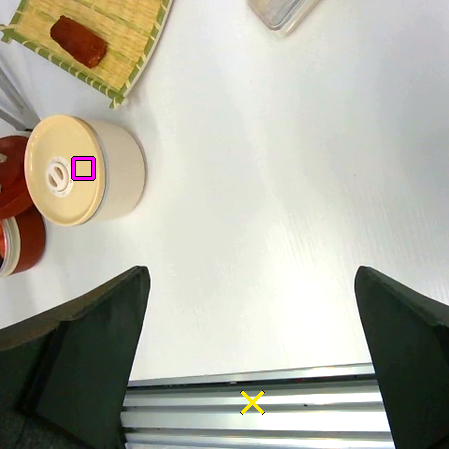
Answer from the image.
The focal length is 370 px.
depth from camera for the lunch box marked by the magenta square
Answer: In camera coordinates, the lunch box marked by the magenta square has a depth of 36.5 centimetres.
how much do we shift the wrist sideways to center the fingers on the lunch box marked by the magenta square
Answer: The off-center distance of the lunch box marked by the magenta square from the gripper centerline is 16.9 centimetres to the left.
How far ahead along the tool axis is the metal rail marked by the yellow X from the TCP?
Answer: Measured along the approach axis, the fingertips are short of the metal rail marked by the yellow X by 3.0 centimetres.
